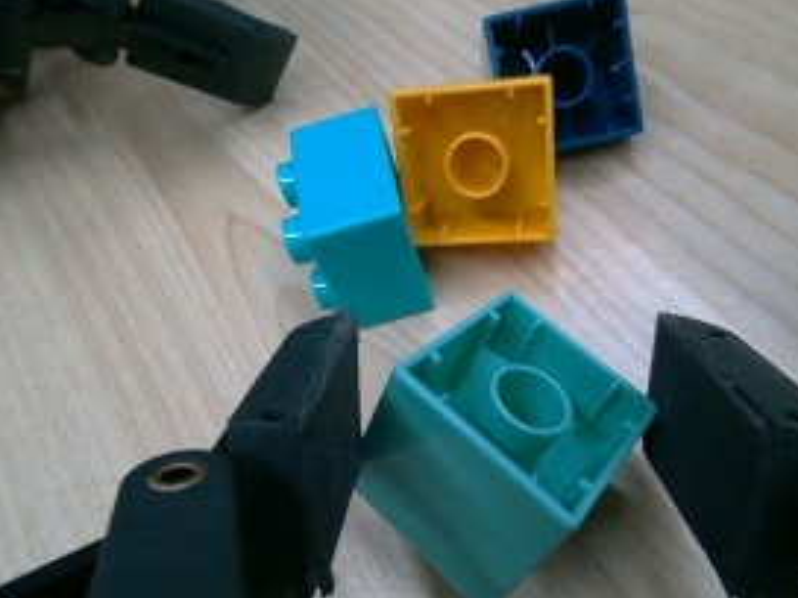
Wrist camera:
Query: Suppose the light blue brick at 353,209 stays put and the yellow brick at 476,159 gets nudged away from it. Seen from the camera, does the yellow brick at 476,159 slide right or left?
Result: right
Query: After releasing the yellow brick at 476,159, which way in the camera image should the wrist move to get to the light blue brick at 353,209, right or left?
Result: left
